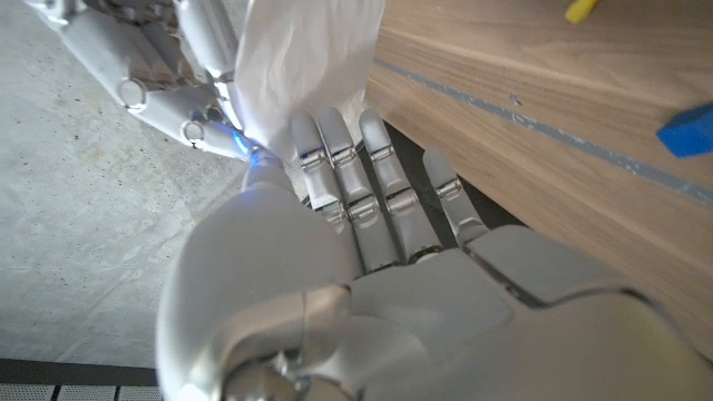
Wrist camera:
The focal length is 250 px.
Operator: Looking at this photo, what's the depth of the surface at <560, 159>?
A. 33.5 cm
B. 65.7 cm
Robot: A
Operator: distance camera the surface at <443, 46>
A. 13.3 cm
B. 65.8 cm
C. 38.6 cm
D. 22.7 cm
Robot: C
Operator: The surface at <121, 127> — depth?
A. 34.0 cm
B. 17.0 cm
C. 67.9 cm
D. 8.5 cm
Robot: C
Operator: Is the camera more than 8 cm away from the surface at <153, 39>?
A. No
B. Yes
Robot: B
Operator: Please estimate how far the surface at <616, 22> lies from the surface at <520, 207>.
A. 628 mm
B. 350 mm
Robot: B
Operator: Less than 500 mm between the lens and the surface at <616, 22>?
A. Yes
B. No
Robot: A
